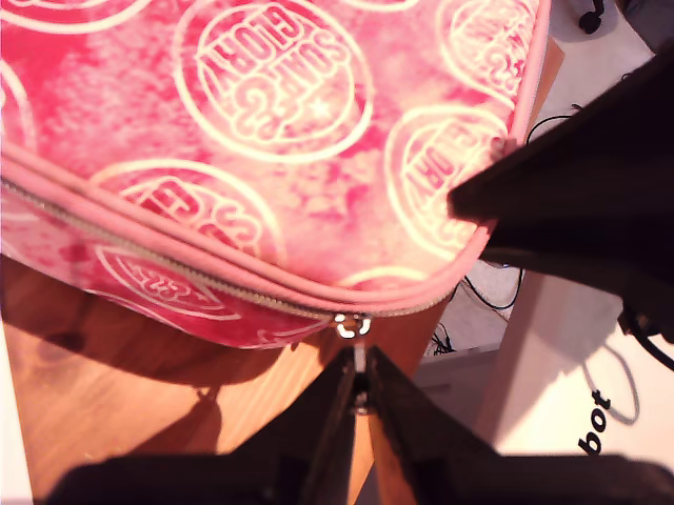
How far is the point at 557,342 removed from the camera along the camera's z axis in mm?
331

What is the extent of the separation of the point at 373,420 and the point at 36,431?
0.14 metres

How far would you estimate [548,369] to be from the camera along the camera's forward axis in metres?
0.32

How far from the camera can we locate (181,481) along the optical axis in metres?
0.06

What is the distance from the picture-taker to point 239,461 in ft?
0.19

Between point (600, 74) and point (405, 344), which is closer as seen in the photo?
point (405, 344)

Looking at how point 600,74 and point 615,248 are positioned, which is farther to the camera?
point 600,74

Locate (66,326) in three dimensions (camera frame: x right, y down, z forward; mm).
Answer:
(-111, 27, 192)

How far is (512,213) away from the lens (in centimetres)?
14.0

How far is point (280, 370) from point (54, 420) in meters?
0.09

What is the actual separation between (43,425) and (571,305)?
1.067 ft

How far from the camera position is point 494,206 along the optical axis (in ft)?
0.45

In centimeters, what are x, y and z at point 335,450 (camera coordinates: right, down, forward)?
(-0.2, 3.8, 9.4)

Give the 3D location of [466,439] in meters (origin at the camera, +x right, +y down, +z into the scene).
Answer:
(0.021, 0.031, 0.083)

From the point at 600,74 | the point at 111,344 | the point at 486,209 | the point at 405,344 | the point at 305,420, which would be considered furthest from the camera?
the point at 600,74

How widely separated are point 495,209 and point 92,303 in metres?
0.16

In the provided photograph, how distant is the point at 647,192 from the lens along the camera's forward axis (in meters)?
0.13

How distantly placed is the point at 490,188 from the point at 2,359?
184mm

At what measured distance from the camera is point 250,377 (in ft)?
0.73

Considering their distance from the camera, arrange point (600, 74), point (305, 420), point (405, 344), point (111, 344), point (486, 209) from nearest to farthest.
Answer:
point (305, 420) < point (486, 209) < point (111, 344) < point (405, 344) < point (600, 74)

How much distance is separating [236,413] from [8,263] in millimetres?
111

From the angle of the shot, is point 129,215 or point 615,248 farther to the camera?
point 615,248

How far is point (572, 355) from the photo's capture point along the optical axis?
1.103ft
